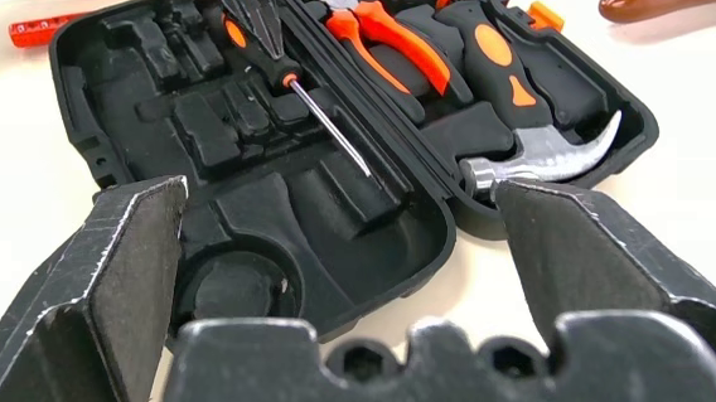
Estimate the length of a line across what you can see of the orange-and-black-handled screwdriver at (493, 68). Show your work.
Actual size: about 3.4 cm
Edges: (469, 84), (516, 55)
Apparent size = sqrt((516 - 469)^2 + (84 - 55)^2) = 55 px
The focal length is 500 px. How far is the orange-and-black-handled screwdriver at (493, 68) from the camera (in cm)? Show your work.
Depth = focal length * actual size / apparent size = 500 * 3.4 / 55 = 30.9 cm
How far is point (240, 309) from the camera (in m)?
0.210
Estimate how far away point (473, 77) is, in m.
0.296
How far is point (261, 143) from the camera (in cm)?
26.6
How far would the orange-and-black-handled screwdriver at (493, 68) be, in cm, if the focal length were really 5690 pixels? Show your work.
Depth = focal length * actual size / apparent size = 5690 * 3.4 / 55 = 351.7 cm
